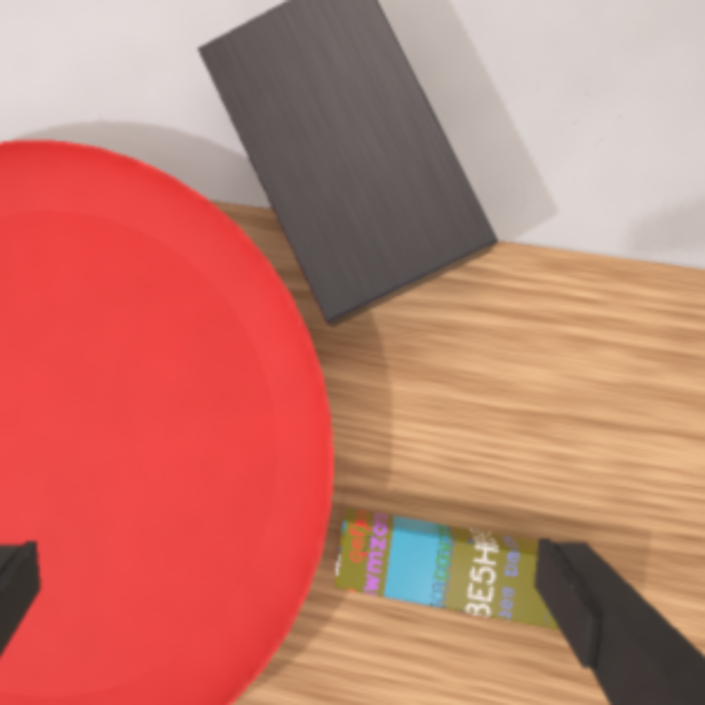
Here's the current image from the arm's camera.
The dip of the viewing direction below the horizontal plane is 86°.
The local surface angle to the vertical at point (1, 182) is 59°.
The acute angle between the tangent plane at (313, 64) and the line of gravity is 90°.
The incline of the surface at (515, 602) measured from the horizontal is 0°.
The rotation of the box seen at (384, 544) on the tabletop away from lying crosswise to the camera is 8°.
